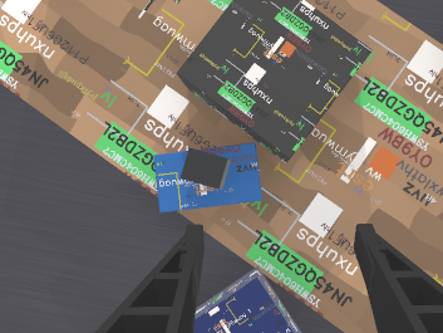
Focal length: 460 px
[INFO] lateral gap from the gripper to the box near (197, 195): left by 2 in
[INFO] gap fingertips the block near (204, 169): 7 in
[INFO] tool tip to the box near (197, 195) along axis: 7 in
